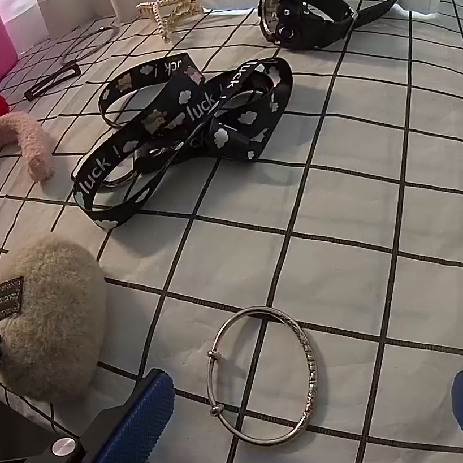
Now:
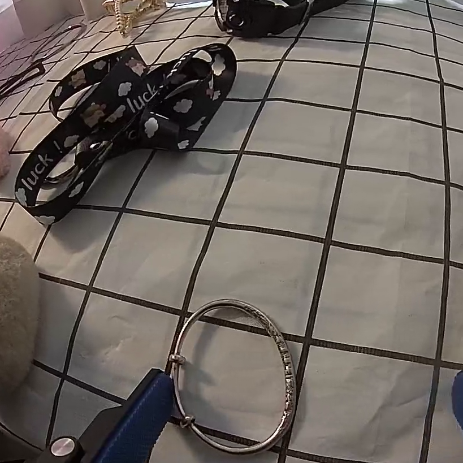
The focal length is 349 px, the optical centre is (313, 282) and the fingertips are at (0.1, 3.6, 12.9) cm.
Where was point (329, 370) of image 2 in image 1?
[400, 364]
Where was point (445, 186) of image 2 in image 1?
out of view
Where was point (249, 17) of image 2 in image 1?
[298, 30]
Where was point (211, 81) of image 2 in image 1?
[273, 95]
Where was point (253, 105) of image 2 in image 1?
[312, 119]
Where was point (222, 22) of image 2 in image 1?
[270, 34]
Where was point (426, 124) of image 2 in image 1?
out of view
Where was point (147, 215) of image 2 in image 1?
[220, 223]
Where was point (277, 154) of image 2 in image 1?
[340, 168]
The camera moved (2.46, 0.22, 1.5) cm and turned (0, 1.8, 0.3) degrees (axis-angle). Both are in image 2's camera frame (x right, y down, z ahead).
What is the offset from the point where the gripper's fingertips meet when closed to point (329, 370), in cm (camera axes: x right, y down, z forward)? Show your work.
In image 1: (400, 364)
Lens distortion: small
With the camera's turn undone = (400, 364) rotated by (0, -1.8, -0.3) degrees = (389, 363)
Disparity in x = 389 - 329 = 60 px
Pixels from centre = 389 - 313 = 76 px
Depth = (focal length · move right - pixels from centre · move ahead) / disparity = (349 · 2.46 - 76 · 1.5) / 60 = (858.54 - 114) / 60 = 744.54 / 60 = 12.4 cm
Right of the camera = (x - centre x) · depth / focal length = (329 - 313) · 12.4 / 349 = 0.6 cm
Down from the camera = (y - centre y) · depth / focal length = (370 - 282) · 12.4 / 349 = 3.1 cm
Offset = (right, down, depth) - fingertips = (0.6, 3.1, 12.4) - (0.1, 3.6, 12.9) = (0.5, -0.5, -0.5) cm
Between the fingers? yes
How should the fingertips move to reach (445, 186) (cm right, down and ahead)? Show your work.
In image 1: out of view, so can't triangulate
Depth by eye ≈ 14.3 cm
Right of the camera ≈ 5.8 cm
Down from the camera ≈ -4.2 cm
Offset = (right, down, depth) - fingertips = (5.8, -4.2, 14.3) - (0.1, 3.6, 12.9) = (5.7, -7.8, 1.4) cm
Between the fingers? no
